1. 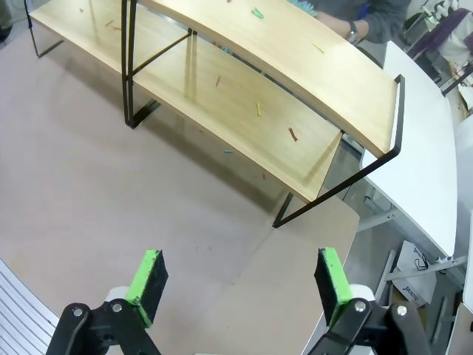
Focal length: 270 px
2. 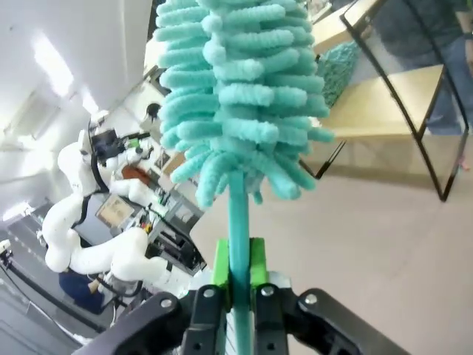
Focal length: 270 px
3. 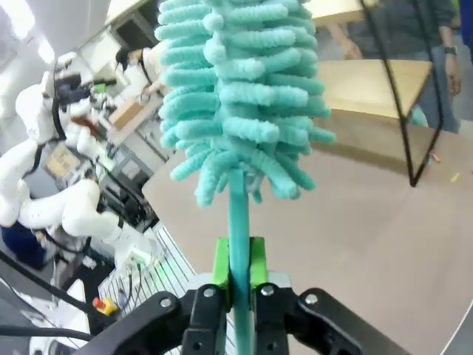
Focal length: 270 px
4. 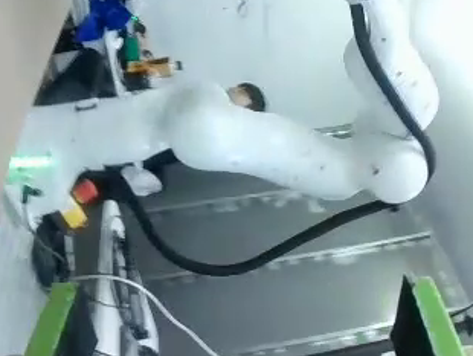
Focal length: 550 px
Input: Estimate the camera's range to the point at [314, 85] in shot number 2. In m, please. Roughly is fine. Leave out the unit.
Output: 0.10
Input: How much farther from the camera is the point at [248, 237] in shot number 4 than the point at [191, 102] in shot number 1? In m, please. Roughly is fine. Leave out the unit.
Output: 3.38
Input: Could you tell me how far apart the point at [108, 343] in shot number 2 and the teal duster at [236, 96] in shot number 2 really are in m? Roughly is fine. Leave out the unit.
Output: 0.10
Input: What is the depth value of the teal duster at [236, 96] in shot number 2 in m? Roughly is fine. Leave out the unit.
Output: 0.10
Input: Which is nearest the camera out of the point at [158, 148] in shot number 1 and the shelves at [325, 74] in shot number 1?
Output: shelves at [325, 74] in shot number 1
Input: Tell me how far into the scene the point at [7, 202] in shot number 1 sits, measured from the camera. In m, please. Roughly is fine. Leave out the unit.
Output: 0.43
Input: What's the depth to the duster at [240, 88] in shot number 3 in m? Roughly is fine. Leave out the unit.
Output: 0.09
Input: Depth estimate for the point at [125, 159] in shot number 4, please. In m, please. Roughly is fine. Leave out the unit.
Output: 0.91
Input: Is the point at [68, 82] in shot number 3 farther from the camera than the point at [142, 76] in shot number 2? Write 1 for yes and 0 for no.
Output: 0
